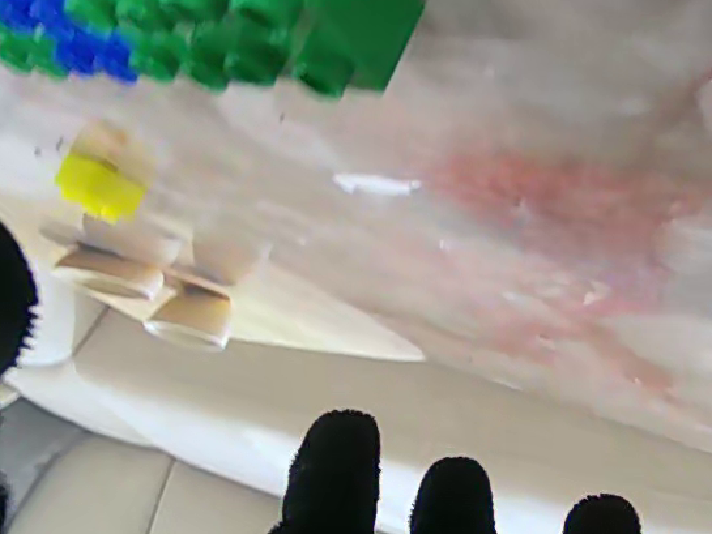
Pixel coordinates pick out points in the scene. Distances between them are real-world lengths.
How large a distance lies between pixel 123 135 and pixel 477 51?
0.202 m

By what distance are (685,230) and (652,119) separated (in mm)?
47

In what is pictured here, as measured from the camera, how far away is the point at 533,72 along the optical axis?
13.5 centimetres

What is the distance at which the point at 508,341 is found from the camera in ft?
1.216

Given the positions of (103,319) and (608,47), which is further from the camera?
(103,319)

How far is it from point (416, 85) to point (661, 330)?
14.3 centimetres

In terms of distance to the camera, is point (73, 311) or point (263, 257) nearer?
point (263, 257)

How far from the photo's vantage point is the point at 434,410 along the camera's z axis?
22.10 inches

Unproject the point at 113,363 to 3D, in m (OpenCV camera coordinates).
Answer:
(-0.251, 0.102, 0.755)

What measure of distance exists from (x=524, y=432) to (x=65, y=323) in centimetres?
56.9

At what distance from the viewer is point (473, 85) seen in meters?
0.149

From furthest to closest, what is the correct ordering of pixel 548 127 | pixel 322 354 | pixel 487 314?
pixel 322 354
pixel 487 314
pixel 548 127

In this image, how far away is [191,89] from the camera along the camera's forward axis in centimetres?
21.9

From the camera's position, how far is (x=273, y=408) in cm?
64.4

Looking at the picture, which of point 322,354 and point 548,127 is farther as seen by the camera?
point 322,354

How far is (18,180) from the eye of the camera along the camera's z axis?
0.533m

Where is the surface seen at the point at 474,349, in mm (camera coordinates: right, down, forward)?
(75, 51, 438)

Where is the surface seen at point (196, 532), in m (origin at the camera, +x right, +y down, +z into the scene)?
(-0.137, 0.229, 0.610)

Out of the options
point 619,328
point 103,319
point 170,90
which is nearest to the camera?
point 170,90

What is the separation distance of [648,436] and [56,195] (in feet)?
1.479

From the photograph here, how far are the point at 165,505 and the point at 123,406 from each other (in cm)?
11.2

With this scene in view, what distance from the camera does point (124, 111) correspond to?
0.890 feet

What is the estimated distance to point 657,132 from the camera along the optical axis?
0.446ft
